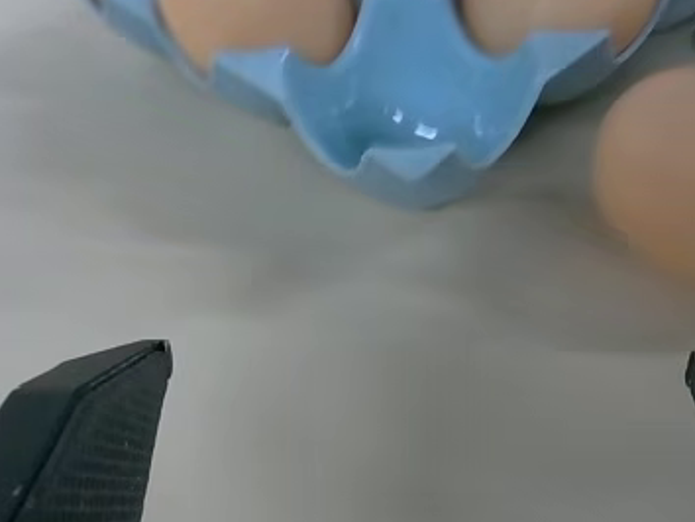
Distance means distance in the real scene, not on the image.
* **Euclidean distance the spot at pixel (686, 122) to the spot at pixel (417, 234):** 7 cm
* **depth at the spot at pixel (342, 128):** 17 cm
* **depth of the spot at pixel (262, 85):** 17 cm
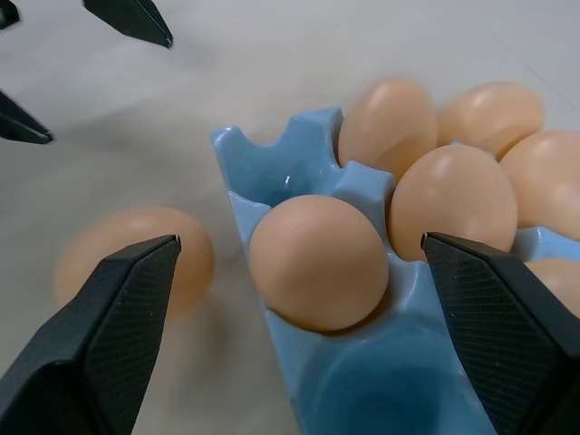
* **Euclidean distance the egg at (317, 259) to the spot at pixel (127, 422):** 5 cm
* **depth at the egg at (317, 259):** 9 cm
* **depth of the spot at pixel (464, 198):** 11 cm
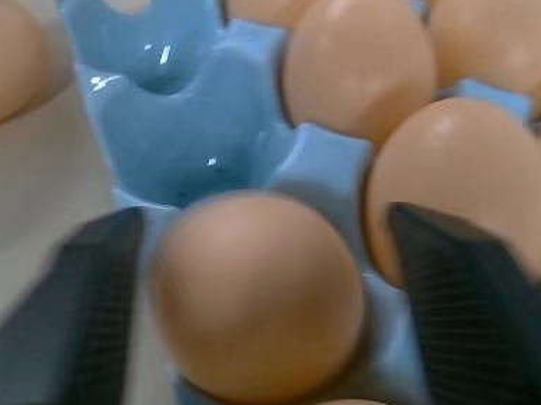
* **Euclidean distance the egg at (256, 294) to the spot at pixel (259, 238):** 1 cm
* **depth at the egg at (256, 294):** 9 cm
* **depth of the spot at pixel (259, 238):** 10 cm
